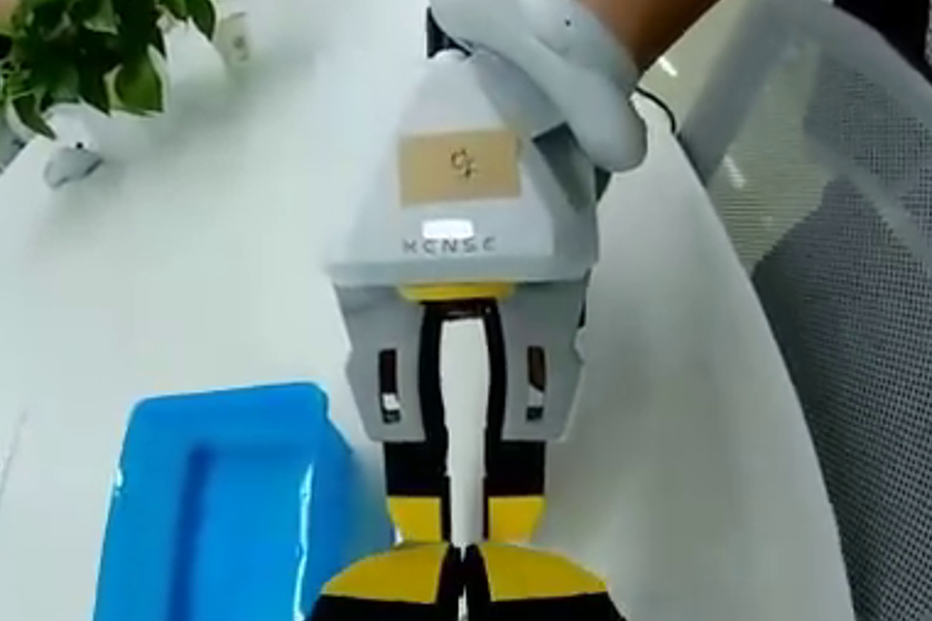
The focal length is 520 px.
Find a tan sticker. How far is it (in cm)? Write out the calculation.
Position in the image: (457, 165)
Opposite edges: (401, 170), (516, 162)
Size in the image = √((516 − 401)² + (170 − 162)²) = 115 px
True size ≈ 2.4 cm
Depth = focal length × true size ÷ size in the image = 520 × 2.4 ÷ 115 = 10.9 cm
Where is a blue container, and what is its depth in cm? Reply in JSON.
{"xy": [239, 497], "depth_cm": 25.8}
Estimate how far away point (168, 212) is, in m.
0.460
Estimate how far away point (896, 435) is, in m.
0.202
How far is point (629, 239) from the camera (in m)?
0.330
